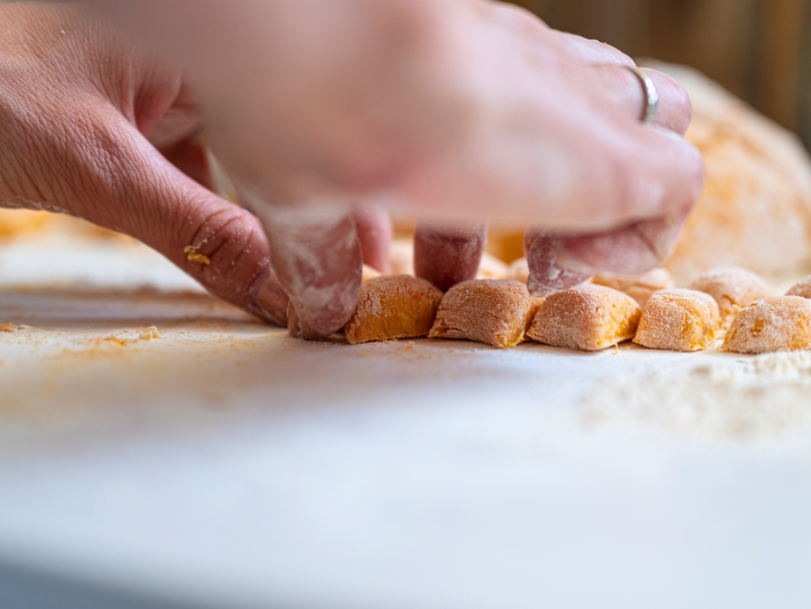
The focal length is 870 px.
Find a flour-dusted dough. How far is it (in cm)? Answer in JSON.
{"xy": [586, 319], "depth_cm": 22.9}
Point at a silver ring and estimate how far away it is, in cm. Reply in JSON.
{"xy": [648, 95], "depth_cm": 20.4}
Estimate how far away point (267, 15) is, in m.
0.17
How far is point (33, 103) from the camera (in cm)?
24.9
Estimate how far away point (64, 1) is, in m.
0.27
